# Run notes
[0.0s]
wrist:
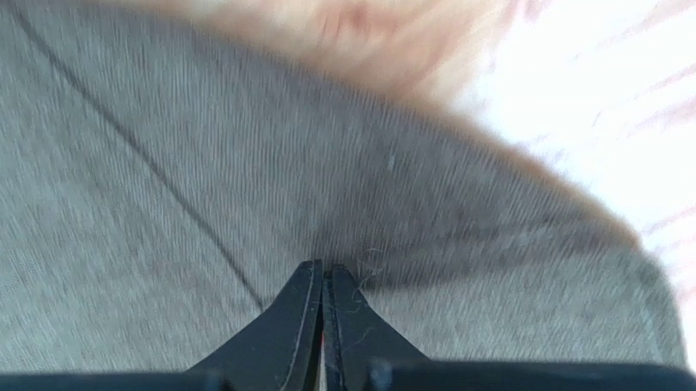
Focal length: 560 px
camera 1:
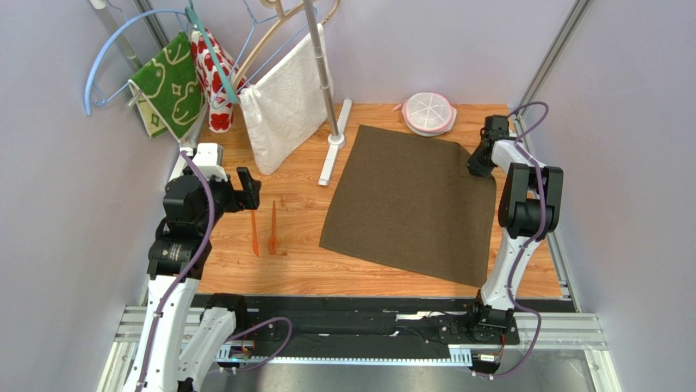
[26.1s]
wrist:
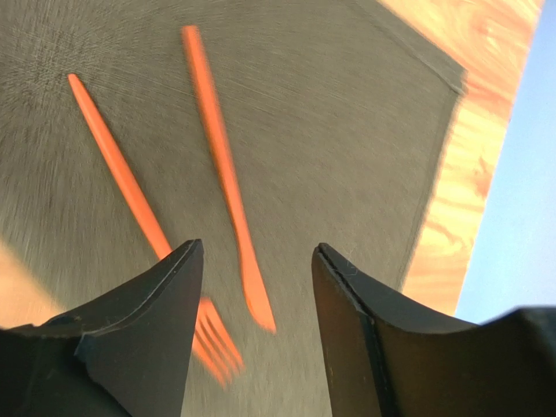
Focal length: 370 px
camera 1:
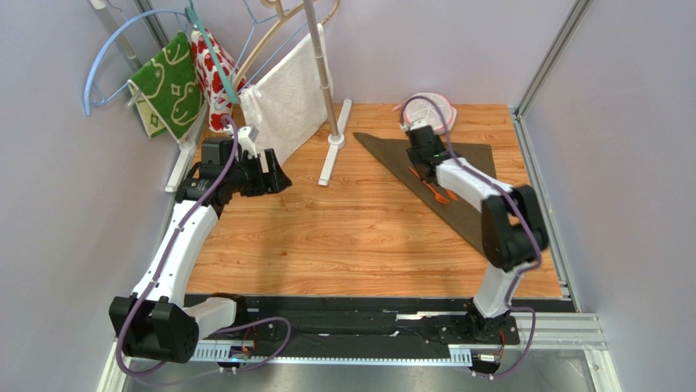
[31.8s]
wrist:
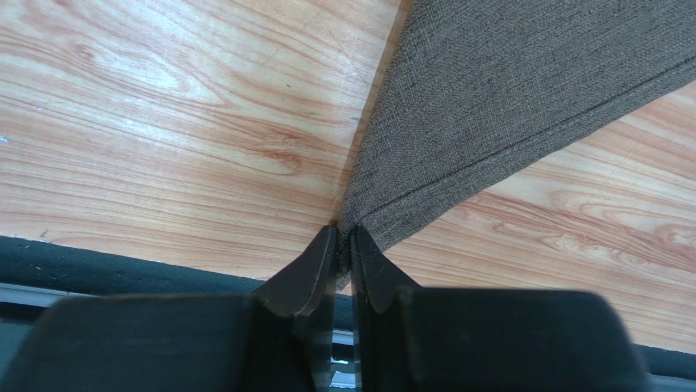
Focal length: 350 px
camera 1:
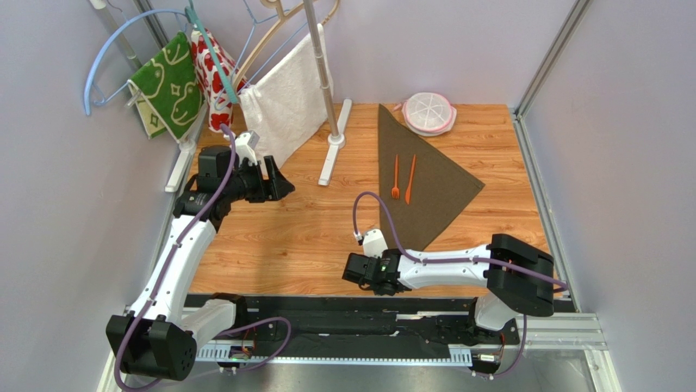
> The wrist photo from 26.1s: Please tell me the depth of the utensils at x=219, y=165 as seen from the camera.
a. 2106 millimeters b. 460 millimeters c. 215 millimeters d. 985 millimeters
c. 215 millimeters
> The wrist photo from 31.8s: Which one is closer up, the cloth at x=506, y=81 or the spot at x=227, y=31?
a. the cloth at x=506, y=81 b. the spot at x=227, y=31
b. the spot at x=227, y=31
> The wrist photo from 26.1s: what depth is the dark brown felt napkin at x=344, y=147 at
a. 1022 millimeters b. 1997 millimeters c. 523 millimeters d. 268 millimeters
d. 268 millimeters
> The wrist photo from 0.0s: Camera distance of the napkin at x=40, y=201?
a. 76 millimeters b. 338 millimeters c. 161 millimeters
c. 161 millimeters
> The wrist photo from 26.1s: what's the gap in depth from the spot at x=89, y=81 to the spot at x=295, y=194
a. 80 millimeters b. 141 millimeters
a. 80 millimeters
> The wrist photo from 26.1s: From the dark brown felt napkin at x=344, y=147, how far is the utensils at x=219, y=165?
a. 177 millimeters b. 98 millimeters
b. 98 millimeters
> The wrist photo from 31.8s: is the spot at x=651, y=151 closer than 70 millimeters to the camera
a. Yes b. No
b. No
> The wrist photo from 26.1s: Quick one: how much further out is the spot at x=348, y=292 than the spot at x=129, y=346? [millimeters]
25 millimeters.
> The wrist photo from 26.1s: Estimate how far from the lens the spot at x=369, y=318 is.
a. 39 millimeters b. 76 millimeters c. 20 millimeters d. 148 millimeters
b. 76 millimeters
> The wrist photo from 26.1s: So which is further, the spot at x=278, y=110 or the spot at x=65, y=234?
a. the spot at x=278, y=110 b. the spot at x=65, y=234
a. the spot at x=278, y=110
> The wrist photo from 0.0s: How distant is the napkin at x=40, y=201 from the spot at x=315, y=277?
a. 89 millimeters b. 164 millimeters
a. 89 millimeters
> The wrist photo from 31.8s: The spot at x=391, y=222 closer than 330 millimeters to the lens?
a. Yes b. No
a. Yes
